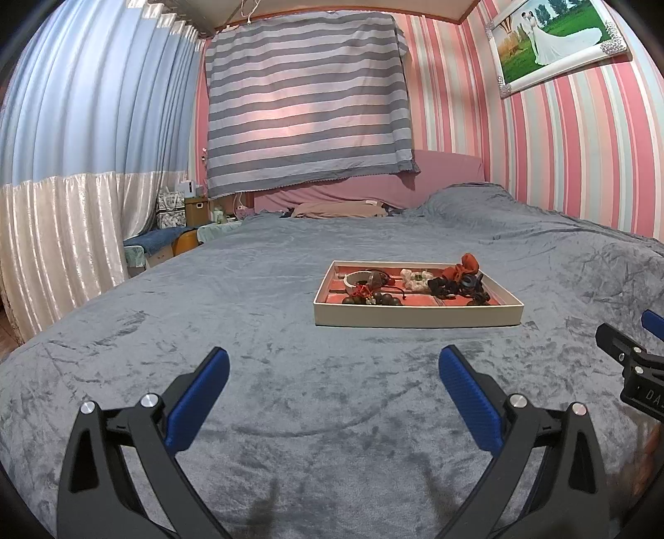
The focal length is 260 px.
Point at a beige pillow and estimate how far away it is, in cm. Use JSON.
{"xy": [338, 210], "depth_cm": 176.2}
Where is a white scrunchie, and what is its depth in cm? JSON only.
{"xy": [413, 278], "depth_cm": 51.0}
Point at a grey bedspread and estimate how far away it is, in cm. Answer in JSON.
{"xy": [291, 373], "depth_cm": 26.1}
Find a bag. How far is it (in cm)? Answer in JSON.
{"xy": [172, 207], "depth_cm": 179.2}
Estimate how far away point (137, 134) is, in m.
1.32
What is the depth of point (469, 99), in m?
1.75
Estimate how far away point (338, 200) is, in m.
1.97
